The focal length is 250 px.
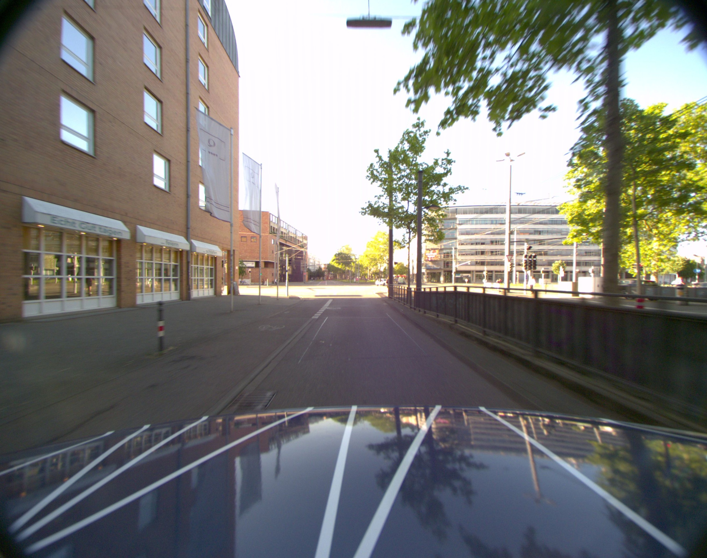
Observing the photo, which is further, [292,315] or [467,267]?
[467,267]

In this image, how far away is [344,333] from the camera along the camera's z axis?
24.8 ft

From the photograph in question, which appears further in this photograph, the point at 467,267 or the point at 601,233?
the point at 467,267

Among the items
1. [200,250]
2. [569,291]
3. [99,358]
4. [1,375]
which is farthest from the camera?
[569,291]

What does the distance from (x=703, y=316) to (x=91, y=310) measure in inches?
919

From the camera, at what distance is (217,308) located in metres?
12.4

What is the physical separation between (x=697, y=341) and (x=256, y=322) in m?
12.9

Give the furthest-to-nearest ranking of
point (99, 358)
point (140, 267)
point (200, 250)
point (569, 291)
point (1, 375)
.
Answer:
point (569, 291) > point (200, 250) > point (140, 267) > point (99, 358) > point (1, 375)

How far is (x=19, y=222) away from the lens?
7284 mm

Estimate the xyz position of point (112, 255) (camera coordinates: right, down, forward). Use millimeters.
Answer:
(-10151, -1116, 10409)

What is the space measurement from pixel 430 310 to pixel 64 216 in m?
12.6

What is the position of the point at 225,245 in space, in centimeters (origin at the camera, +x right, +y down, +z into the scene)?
(-1014, -286, 1940)

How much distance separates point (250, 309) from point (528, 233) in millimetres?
89593

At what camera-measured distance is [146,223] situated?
1187 centimetres

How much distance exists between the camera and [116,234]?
996 centimetres

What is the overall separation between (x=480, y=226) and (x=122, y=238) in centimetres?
8531

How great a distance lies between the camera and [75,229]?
27.8ft

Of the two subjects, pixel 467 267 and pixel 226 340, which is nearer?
pixel 226 340

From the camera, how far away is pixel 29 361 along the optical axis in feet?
15.3

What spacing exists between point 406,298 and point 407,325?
12.2ft

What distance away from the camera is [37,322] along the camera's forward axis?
25.7 ft

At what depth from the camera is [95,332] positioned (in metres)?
6.90

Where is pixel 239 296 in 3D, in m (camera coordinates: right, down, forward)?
(-9.28, 1.21, 19.95)
